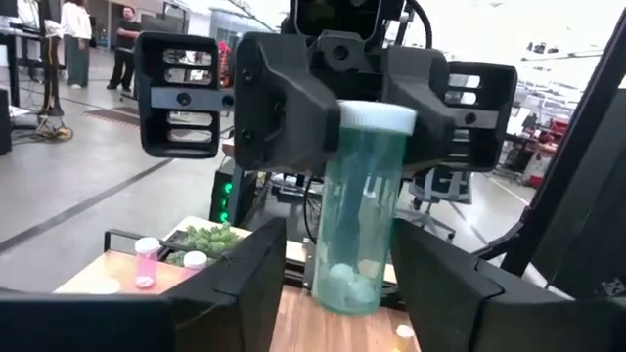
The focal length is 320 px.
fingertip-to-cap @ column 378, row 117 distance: 4.1 cm
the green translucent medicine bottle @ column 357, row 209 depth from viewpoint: 9.9 cm
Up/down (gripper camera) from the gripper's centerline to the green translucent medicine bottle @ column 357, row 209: Up
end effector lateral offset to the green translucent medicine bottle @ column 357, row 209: Right 0.3 cm
